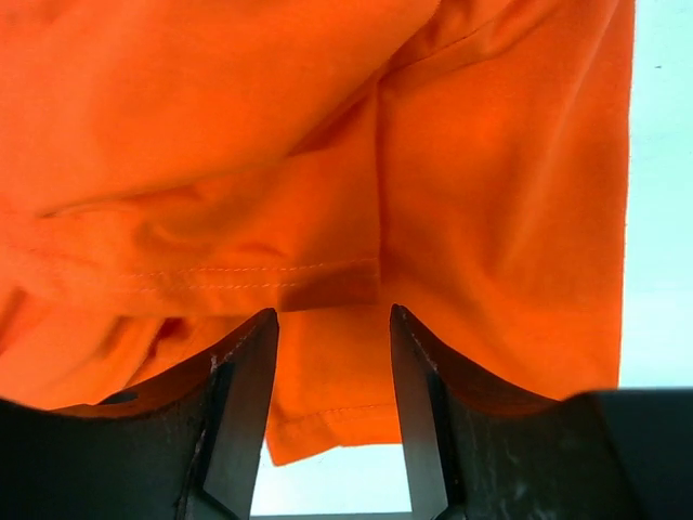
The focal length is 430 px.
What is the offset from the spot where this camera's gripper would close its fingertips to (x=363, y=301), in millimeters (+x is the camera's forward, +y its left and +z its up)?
(11, -11, 5)

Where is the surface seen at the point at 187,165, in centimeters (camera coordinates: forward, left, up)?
(11.4, 4.3, 2.6)

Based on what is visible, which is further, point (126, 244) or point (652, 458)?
point (126, 244)

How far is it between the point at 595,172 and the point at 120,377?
197mm

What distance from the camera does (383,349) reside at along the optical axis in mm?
174

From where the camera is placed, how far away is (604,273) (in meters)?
0.15

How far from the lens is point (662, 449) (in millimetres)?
31

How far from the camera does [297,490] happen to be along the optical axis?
22.6 centimetres

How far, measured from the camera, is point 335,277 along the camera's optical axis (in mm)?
154

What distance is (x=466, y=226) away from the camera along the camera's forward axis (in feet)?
0.47

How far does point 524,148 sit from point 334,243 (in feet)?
0.22

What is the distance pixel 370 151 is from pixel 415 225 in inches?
1.19

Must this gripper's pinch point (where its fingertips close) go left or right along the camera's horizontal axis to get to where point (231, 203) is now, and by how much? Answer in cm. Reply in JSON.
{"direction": "left", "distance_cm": 3.3}

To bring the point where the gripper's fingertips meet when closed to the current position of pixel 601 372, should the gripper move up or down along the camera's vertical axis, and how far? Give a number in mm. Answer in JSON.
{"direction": "down", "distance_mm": 24}

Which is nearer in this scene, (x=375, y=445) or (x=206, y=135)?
(x=206, y=135)

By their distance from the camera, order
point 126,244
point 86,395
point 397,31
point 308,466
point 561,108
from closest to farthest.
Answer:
point 397,31, point 561,108, point 126,244, point 86,395, point 308,466

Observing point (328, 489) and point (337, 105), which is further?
point (328, 489)

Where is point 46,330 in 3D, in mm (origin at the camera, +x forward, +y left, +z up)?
(169, 121, -27)

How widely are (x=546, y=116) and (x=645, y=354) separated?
0.11m

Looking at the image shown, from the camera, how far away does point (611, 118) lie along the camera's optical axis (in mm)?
126

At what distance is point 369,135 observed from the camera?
0.426 ft

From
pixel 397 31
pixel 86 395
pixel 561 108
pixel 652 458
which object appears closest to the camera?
pixel 652 458

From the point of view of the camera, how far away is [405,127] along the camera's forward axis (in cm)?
13.1

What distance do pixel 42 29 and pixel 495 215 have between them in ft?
0.46

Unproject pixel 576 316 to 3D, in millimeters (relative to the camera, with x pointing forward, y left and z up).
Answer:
(159, -85, -20)

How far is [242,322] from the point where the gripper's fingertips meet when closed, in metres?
0.04

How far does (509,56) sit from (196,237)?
4.33 inches
